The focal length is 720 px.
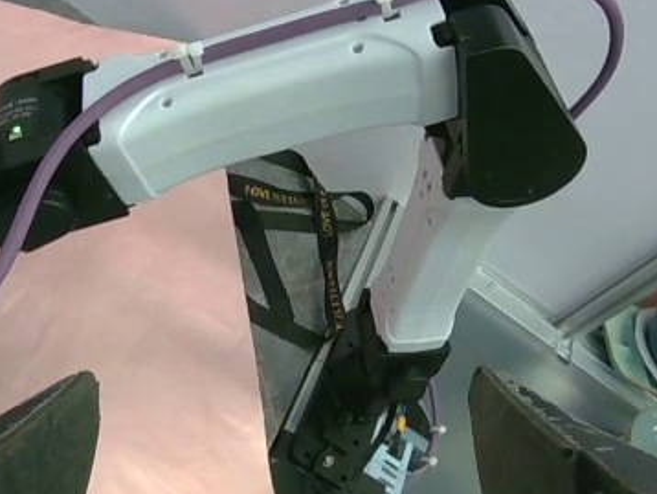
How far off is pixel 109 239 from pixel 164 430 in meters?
0.192

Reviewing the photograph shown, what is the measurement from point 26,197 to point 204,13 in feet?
1.882

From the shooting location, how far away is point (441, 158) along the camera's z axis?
17.02 inches

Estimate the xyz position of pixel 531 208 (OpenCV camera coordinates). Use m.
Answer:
(0.240, -0.045, 0.872)

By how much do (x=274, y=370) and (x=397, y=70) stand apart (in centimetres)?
39.5

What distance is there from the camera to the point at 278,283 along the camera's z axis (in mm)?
744

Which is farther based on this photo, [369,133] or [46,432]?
[369,133]

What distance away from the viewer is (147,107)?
34.0 centimetres

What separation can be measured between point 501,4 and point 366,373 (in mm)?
360

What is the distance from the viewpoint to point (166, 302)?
64.5cm

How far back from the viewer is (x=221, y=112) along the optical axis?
345mm

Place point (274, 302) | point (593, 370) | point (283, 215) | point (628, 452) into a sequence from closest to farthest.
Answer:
point (628, 452)
point (274, 302)
point (283, 215)
point (593, 370)

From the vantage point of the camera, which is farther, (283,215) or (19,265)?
(283,215)

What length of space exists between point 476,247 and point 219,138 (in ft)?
0.665

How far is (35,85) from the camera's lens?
1.181ft

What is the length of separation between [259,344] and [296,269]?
116 millimetres

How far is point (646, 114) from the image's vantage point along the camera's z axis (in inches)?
30.08

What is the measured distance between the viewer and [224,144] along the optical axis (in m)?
0.359

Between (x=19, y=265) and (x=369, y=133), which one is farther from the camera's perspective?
(x=369, y=133)

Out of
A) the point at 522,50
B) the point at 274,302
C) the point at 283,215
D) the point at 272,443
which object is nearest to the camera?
the point at 522,50

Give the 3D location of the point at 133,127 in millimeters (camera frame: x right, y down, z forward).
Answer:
(-93, -56, 338)

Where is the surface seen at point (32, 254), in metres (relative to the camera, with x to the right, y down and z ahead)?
(-0.256, 0.006, 0.606)

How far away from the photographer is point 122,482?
0.528m
